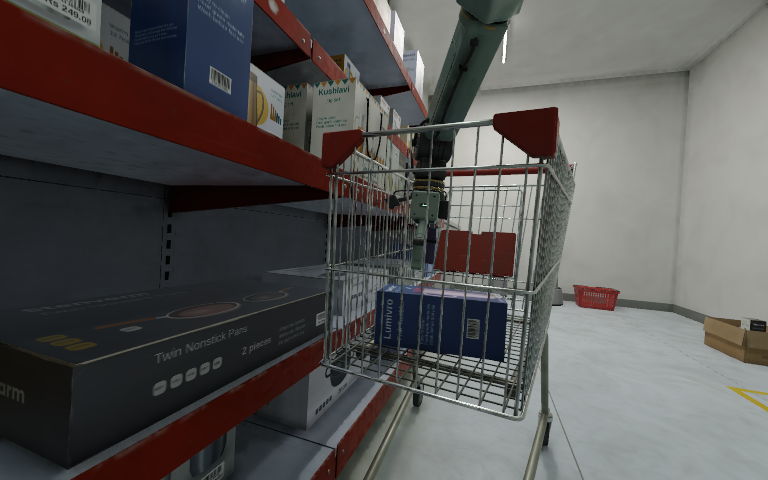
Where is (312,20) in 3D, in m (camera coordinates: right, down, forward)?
(-0.293, -0.899, 1.262)

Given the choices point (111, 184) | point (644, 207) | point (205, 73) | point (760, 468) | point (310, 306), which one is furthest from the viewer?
point (644, 207)

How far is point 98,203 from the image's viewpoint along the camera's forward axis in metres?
0.800

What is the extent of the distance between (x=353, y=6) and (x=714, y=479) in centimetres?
201.5

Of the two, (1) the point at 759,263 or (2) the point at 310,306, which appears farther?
(1) the point at 759,263

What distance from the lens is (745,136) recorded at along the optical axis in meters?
2.790

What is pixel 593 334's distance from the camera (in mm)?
2536

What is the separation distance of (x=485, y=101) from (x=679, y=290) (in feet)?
11.069

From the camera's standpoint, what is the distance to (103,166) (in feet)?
2.315

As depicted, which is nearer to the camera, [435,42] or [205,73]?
[205,73]

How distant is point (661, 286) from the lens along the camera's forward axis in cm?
374.4

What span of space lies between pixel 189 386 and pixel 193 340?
0.060 m

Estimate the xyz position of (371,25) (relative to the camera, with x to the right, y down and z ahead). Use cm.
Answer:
(-5.2, -88.5, 127.2)

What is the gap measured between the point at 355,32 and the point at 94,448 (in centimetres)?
150.3

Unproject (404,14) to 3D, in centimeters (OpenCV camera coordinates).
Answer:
(20.2, -222.1, 303.5)

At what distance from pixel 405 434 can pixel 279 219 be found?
1054 millimetres

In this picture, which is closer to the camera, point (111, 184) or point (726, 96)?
point (111, 184)

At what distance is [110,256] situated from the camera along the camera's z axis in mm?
832

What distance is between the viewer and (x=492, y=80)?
164.07 inches

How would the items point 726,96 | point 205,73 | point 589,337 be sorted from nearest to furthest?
point 205,73, point 589,337, point 726,96

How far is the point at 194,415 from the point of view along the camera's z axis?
385mm

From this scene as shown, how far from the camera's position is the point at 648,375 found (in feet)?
5.761

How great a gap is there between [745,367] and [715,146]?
2.399m
